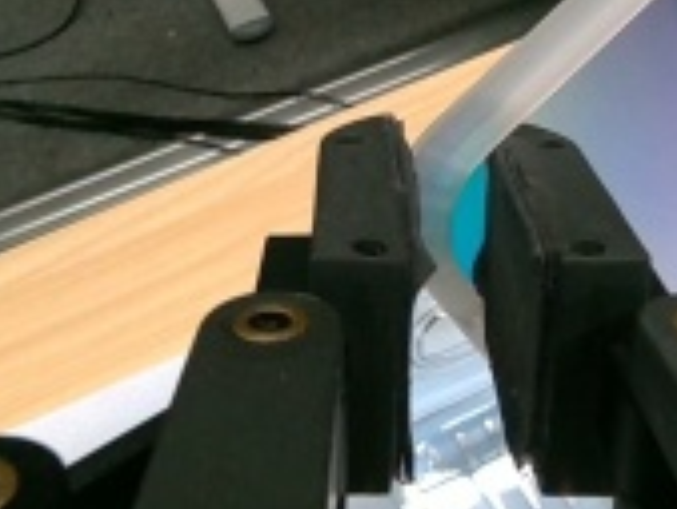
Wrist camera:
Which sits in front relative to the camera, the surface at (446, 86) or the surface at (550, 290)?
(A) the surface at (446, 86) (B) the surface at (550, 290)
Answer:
B
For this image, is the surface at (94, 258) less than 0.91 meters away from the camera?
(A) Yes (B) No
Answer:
A
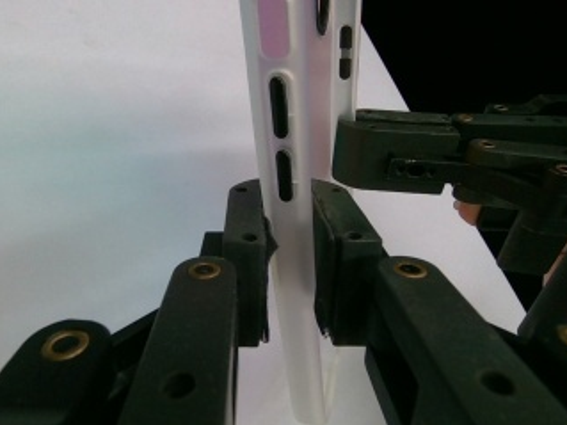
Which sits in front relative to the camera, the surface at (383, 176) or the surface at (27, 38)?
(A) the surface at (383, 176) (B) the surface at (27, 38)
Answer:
A
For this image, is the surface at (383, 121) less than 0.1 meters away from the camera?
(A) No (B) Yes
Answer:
A
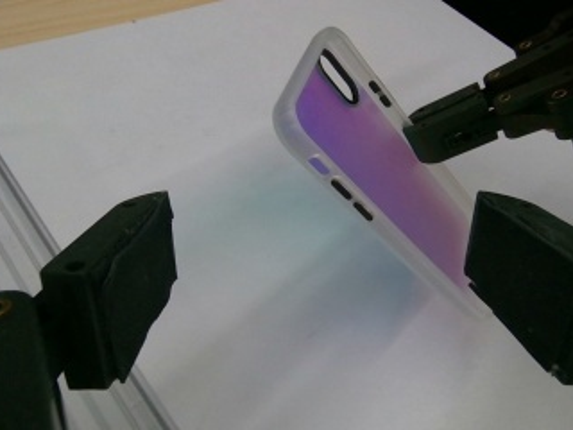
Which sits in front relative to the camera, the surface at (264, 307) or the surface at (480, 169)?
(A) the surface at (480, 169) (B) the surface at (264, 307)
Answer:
B
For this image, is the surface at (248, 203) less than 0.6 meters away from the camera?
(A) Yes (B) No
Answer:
A
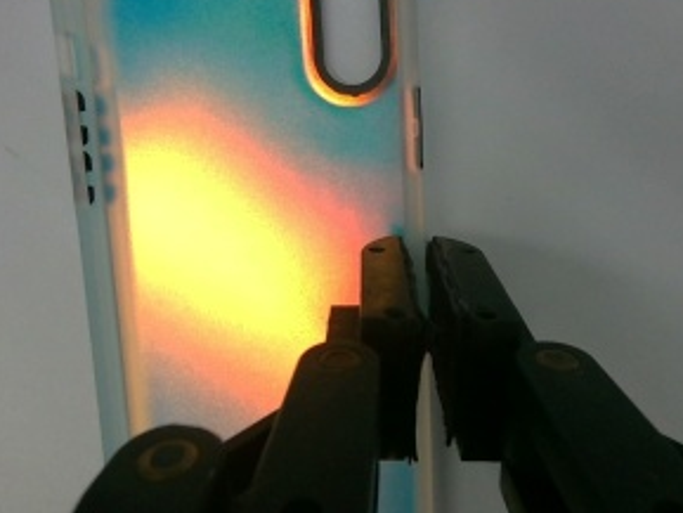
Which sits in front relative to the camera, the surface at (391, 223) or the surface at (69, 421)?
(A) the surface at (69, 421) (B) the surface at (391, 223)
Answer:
B
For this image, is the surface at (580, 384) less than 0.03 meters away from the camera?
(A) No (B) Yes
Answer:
A
